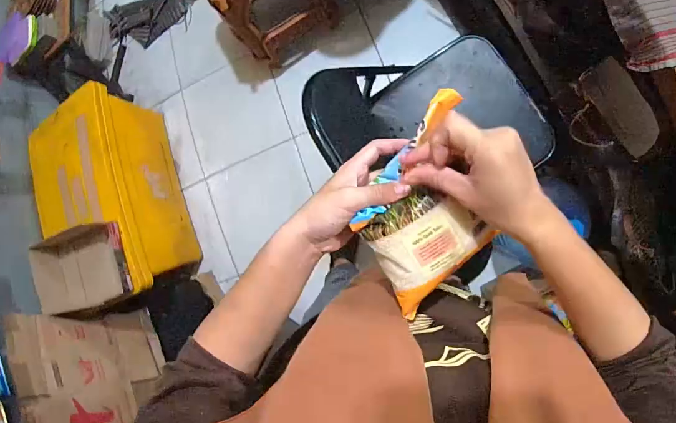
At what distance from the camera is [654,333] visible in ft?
0.83

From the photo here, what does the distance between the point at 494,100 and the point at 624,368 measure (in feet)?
2.55

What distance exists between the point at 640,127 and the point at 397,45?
96.8 centimetres

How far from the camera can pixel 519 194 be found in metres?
0.26

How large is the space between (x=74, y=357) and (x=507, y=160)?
4.702 ft

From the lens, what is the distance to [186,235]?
1428 millimetres

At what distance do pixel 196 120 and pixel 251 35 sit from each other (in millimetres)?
555

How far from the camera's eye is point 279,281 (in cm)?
34.9

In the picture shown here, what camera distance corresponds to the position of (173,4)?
1.54m

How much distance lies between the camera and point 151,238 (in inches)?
46.58

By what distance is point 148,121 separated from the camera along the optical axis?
1355mm

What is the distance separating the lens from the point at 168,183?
4.572 ft

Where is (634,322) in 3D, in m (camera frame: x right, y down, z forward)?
(0.259, 0.101, 0.254)

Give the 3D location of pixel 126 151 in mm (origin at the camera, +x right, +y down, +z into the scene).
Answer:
(-750, -206, 1187)

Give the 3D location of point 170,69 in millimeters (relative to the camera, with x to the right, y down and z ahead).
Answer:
(-786, -634, 1558)

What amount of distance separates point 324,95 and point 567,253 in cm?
49.3

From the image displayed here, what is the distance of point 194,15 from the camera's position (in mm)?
1516
